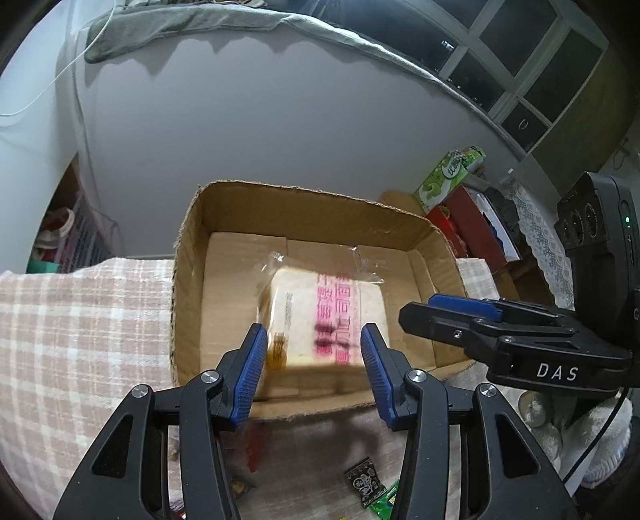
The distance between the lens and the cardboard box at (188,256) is 16.1cm.
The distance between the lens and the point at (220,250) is 21.4cm.
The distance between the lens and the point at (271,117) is 48.4cm.
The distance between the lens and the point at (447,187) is 73.2cm.
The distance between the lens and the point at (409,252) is 30.1cm.
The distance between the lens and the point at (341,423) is 18.0cm.
